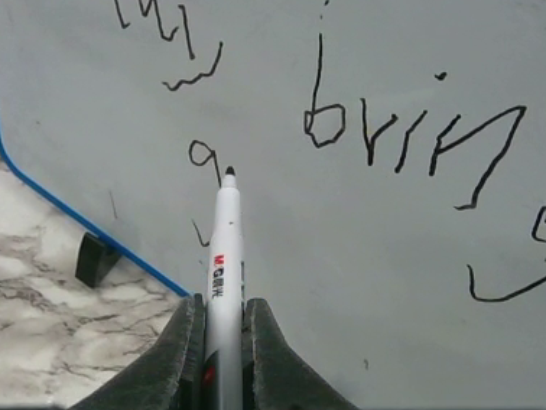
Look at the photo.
<question>In this picture, how far from the camera is the spot at x=412, y=184?</question>
<answer>171 millimeters</answer>
<question>Estimate how far from the lens the spot at x=545, y=324 is.</question>
<answer>171 millimeters</answer>
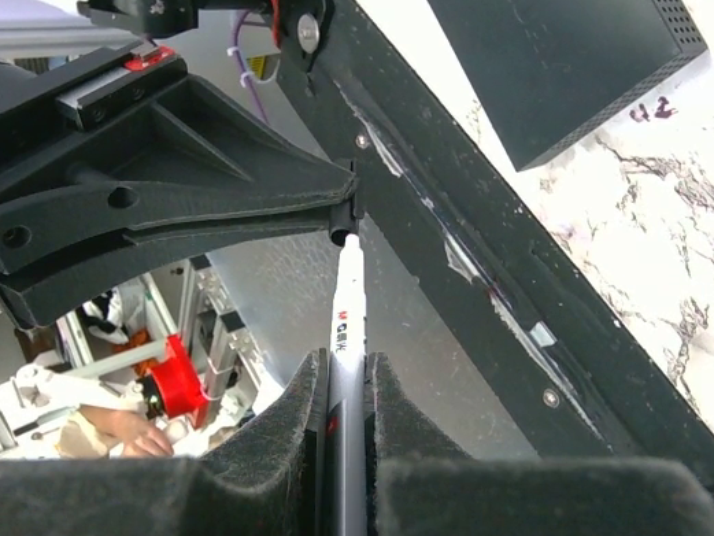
<question>In this picture, how far from the camera is the spot at x=122, y=155?</question>
<answer>197 millimeters</answer>
<question>Estimate how far from the lens the spot at x=376, y=88 is.</question>
<answer>409 millimeters</answer>
